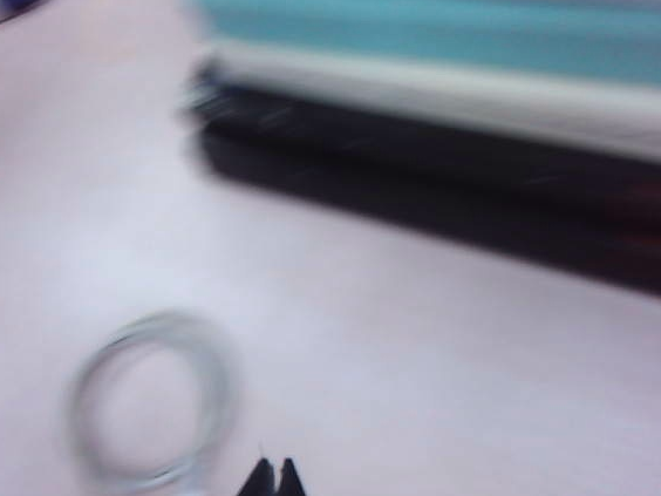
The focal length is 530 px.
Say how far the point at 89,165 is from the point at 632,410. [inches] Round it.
13 inches.

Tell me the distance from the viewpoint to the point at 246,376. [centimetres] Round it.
26 centimetres.

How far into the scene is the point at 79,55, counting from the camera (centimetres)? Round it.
40 centimetres.

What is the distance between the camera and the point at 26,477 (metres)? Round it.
0.26 metres.

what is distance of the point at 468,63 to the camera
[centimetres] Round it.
22 centimetres.

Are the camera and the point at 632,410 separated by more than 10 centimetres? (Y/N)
Y.

